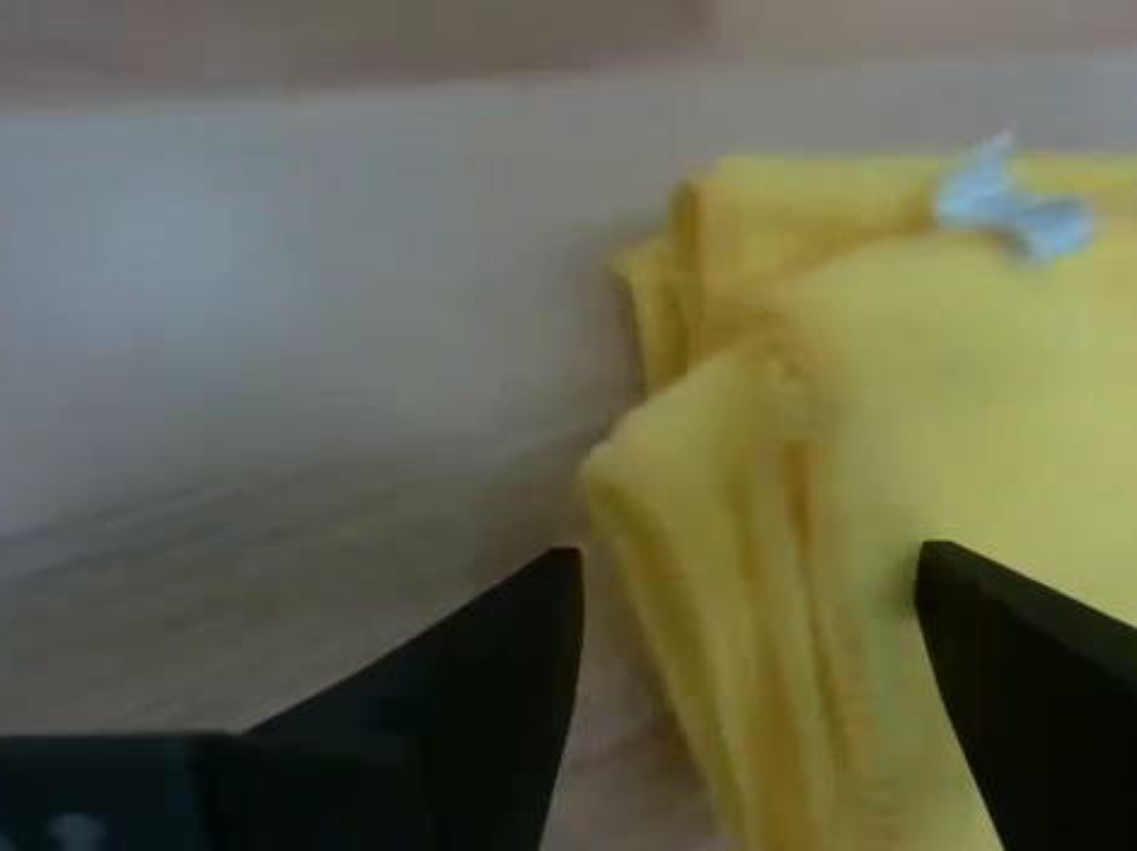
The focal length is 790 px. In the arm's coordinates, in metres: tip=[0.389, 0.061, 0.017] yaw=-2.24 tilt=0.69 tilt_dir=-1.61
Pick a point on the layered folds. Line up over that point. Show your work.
Layered folds: at (717, 581)
Spot straight below the gripper: (747, 578)
Gap right in the image: about -0.010 m
Gap up in the image: about 0.001 m
Image right, in the arm's axes = (cos(yaw), sin(yaw)) = (cos(-2.24), sin(-2.24)) = (-0.620, -0.784)
Image up, in the arm's axes = (-sin(yaw), cos(yaw)) = (0.784, -0.620)
Move = gap right * image right + gap up * image up = -0.010 * (-0.620, -0.784) + 0.001 * (0.784, -0.620) = (0.007, 0.007) m
Goal = tip + move = (0.389, 0.061) + (0.007, 0.007) = (0.396, 0.068) m
Length of the move = sqrt(0.007^2 + 0.007^2) = 0.010 m
Already lined up (within 0.02 m)? 0.010 < 0.02, so yes
